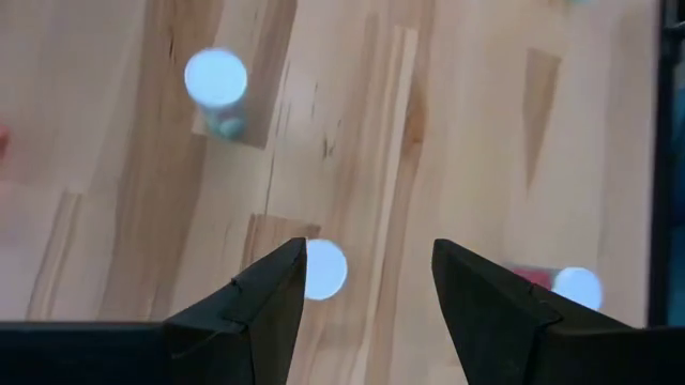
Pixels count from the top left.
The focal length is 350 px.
Before approaching the upright bottle at (324, 266), how far must I move horizontally and vertically to be lined up in centimetres? Number only. Positive means right and up.
=> [-1.9, -3.0]
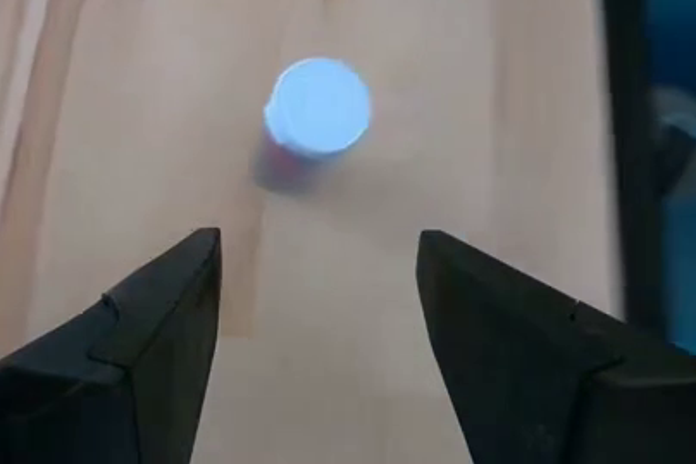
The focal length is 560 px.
Before approaching the white cap at (317, 118), how far must I move horizontally and vertically to be lined up in centimetres? Number only. Positive means right and up.
=> [0.0, 1.6]
